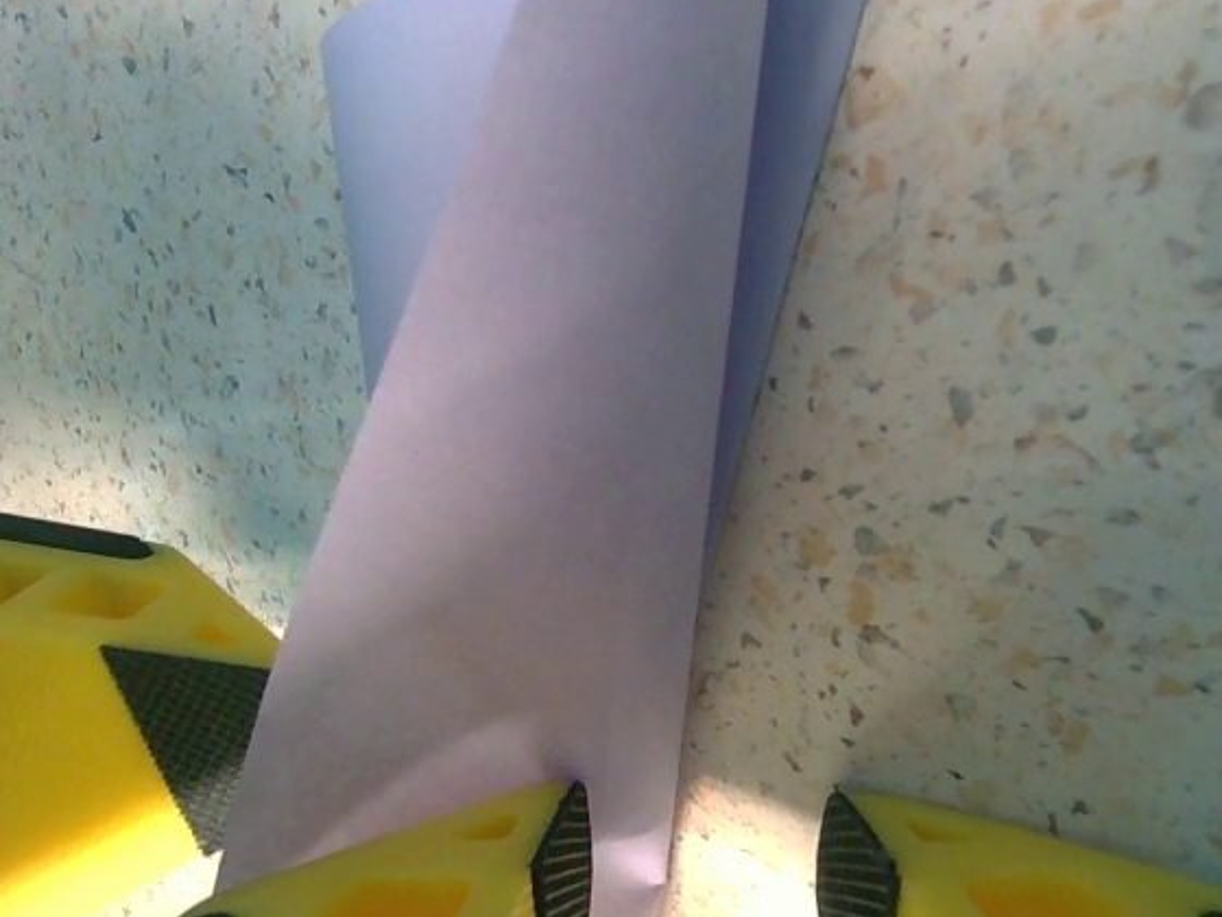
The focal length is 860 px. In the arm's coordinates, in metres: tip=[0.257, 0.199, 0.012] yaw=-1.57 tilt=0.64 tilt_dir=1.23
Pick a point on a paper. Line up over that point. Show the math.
Paper: at (559, 184)
Spot straight below the gripper: (748, 796)
Gap right in the picture ≈ -0.012 m
Gap up in the picture ≈ 0.066 m
Picture right, in the arm's axes = (cos(yaw), sin(yaw)) = (cos(-1.57), sin(-1.57)) = (0.001, -1.000)
Picture up, in the arm's axes = (-sin(yaw), cos(yaw)) = (1.000, 0.001)
Move = gap right × picture right + gap up × picture up = -0.012 × (0.001, -1.000) + 0.066 × (1.000, 0.001) = (0.066, 0.012) m
Target = tip + move = (0.257, 0.199) + (0.066, 0.012) = (0.323, 0.211) m
Length of the move = √(0.066² + 0.012²) = 0.067 m
Lined up before the move (within 0.02 m)? 0.067 ≥ 0.02, so no
